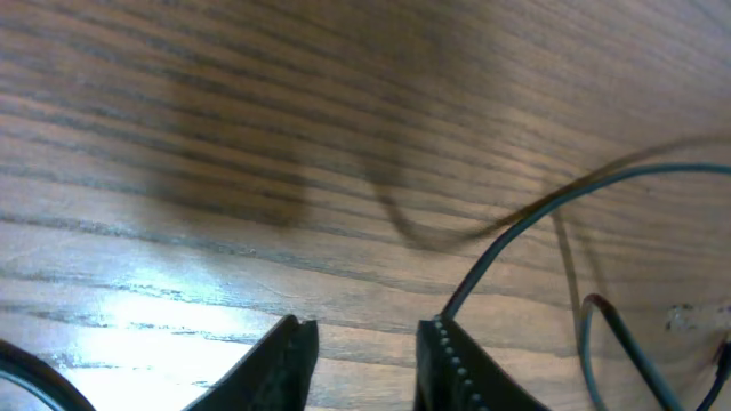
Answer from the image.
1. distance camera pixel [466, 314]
15.7 cm.
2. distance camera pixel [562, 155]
15.5 cm.
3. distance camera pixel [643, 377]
22.4 cm.
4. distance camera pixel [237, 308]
11.9 cm.
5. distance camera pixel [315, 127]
11.5 cm.
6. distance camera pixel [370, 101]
11.9 cm.
